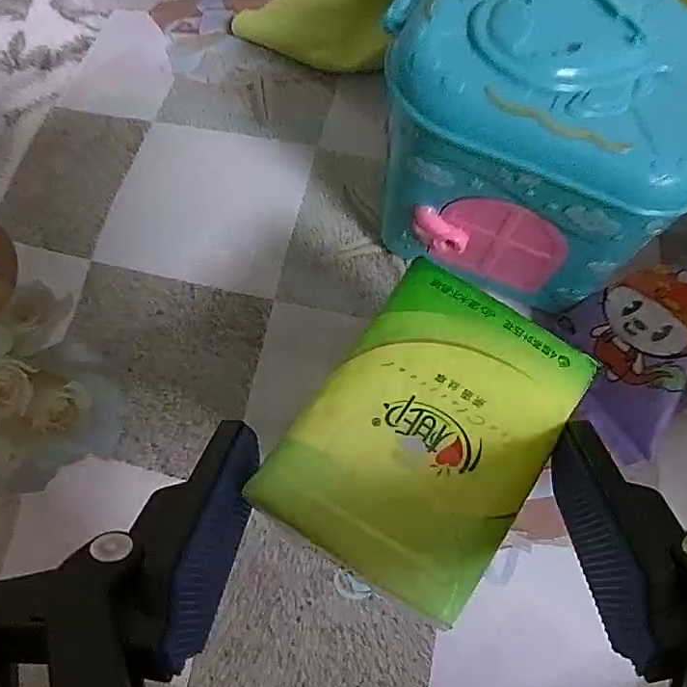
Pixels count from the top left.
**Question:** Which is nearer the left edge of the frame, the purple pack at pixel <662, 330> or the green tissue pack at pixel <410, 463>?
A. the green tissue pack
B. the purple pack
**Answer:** A. the green tissue pack

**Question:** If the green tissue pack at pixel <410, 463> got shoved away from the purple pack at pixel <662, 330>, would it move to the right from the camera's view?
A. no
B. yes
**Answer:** A. no

